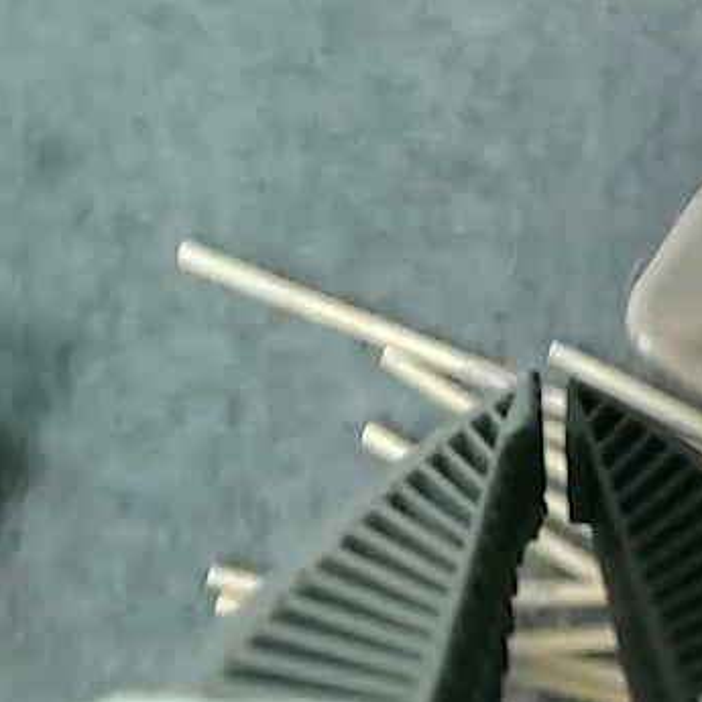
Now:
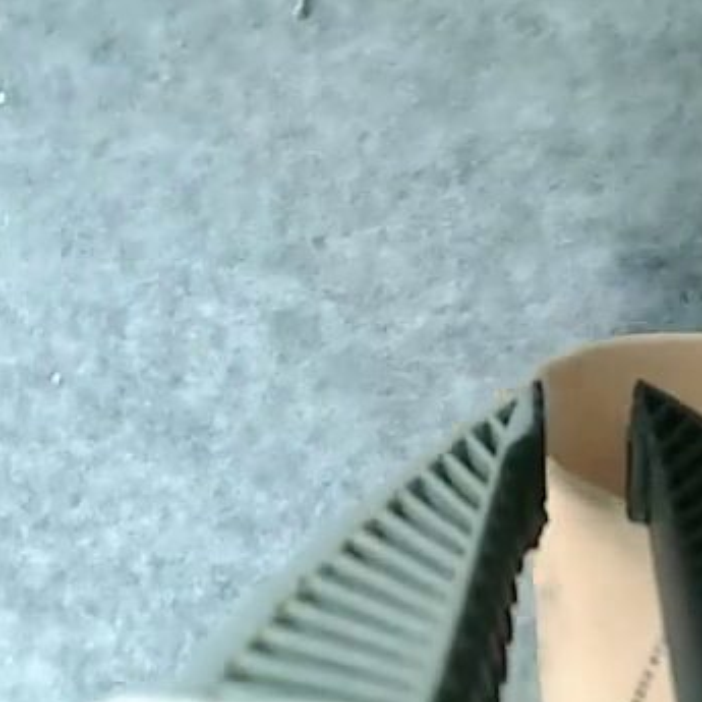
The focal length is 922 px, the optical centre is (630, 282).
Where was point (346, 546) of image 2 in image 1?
on the gripper
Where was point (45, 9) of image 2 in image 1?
out of view
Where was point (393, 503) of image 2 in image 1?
on the gripper
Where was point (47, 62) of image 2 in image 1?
out of view
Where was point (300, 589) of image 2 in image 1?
on the gripper
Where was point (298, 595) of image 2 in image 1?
on the gripper
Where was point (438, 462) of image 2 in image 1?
on the gripper
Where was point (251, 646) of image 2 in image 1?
on the gripper
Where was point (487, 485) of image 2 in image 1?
on the gripper
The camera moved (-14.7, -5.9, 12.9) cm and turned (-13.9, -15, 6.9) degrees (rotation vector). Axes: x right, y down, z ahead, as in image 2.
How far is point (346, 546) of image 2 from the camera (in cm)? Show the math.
In image 1: it moves with the camera, so can't triangulate
Depth by eye ≈ 9.6 cm
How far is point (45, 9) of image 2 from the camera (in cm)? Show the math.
In image 1: out of view, so can't triangulate
Depth by eye ≈ 16.0 cm
